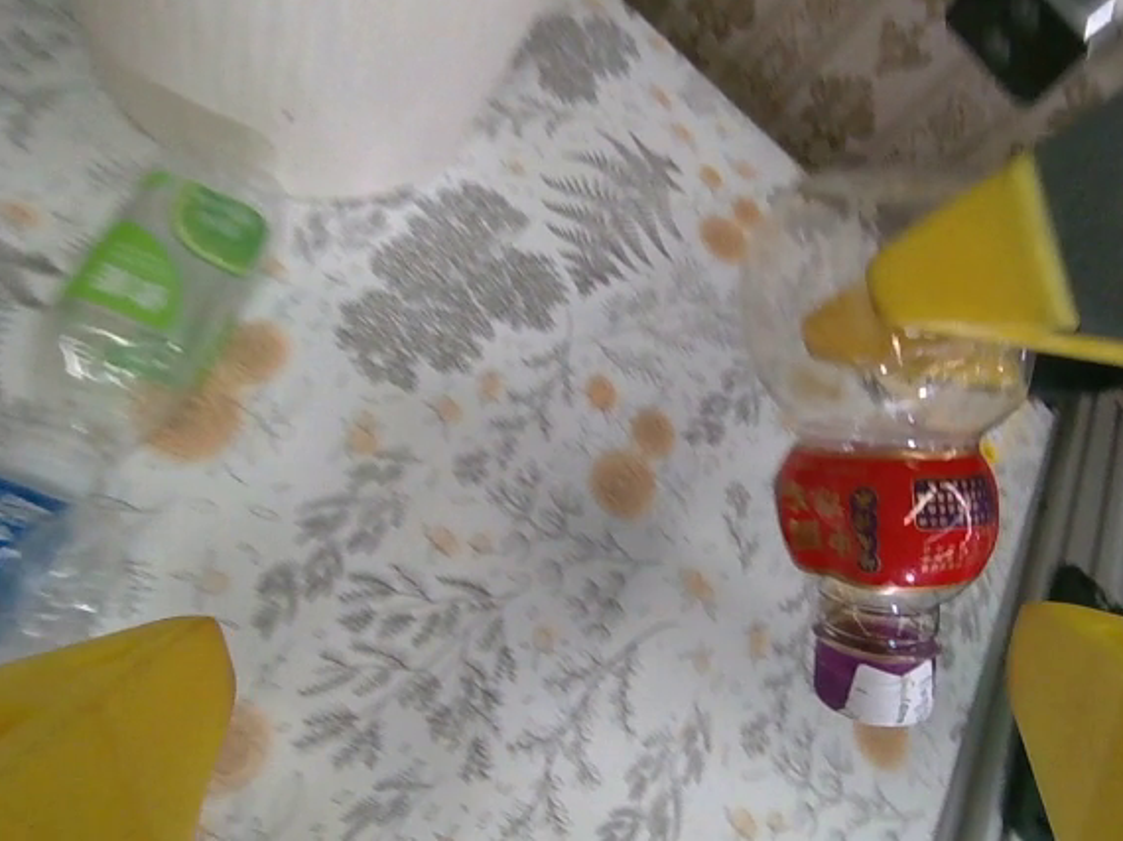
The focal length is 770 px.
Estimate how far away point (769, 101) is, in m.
0.697
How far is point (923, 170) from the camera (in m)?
0.657
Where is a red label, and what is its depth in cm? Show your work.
Position in the image: (871, 520)
Edges: (778, 516), (996, 521)
Span in pixels = √((996 − 778)² + (521 − 516)²) = 218 px
Real span ≈ 5.4 cm
Distance = focal length × real span ÷ span in pixels = 770 × 5.4 ÷ 218 = 19.1 cm
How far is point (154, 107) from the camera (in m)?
0.372
